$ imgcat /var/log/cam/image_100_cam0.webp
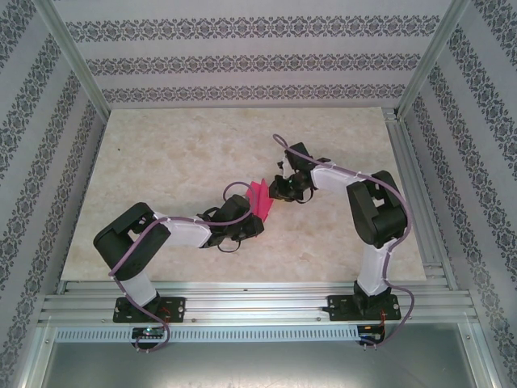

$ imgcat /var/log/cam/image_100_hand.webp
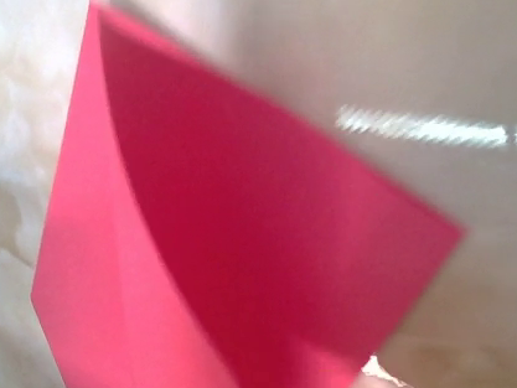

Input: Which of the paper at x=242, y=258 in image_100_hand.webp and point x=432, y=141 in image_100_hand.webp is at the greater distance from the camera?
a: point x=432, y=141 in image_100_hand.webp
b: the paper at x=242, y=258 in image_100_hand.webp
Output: b
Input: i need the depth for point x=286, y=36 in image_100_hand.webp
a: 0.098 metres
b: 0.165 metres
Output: a
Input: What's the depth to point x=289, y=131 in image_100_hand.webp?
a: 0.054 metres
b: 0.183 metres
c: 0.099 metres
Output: c
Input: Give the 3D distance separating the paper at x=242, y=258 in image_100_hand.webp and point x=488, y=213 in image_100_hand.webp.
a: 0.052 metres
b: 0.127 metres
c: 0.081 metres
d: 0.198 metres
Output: a
